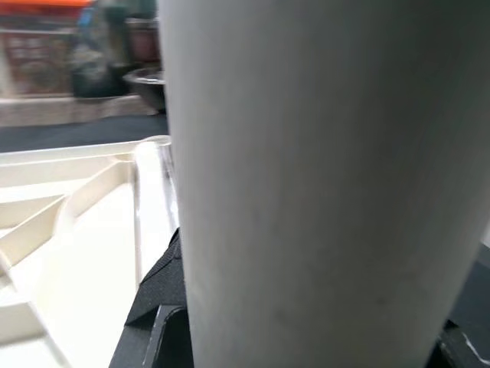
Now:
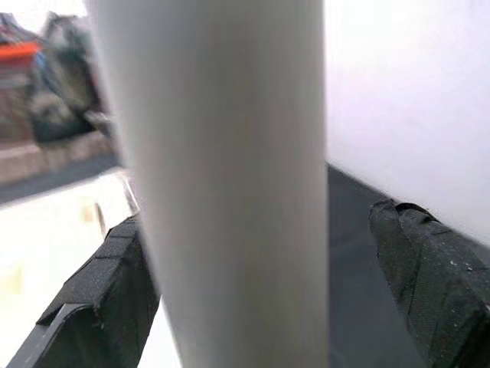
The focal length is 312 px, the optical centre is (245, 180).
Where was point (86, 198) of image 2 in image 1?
[123, 159]
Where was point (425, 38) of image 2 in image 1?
out of view
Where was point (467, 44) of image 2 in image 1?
out of view
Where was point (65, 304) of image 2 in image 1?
on the gripper
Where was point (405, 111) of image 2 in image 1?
hidden
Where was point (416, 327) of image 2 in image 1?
out of view
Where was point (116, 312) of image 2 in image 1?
on the gripper
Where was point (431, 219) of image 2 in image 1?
on the gripper
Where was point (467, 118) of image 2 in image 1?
out of view
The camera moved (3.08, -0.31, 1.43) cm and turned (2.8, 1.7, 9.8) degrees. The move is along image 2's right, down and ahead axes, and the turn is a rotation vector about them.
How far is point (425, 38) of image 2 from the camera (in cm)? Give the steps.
In image 1: out of view, so can't triangulate
Estimated depth ≈ 32.0 cm
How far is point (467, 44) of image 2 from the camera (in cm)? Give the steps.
In image 1: out of view, so can't triangulate
Estimated depth ≈ 28.7 cm
